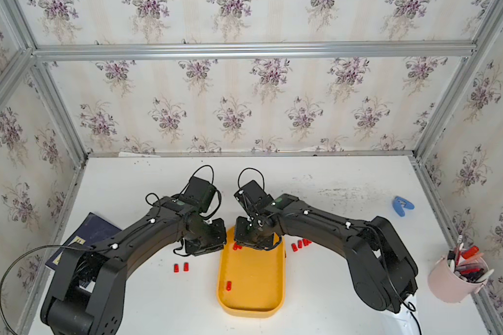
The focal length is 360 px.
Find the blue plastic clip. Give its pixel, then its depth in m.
(399, 204), 1.084 m
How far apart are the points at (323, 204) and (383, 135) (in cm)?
36.8
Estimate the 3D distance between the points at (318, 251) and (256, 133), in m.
0.45
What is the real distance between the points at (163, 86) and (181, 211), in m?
0.56
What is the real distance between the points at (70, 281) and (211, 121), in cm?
78.3
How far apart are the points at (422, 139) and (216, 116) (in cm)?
70.7
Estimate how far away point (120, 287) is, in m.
0.49
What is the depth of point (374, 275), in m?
0.55
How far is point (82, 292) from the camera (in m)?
0.50
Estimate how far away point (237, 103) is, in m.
1.13
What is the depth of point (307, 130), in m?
1.21
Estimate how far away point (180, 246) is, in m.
0.74
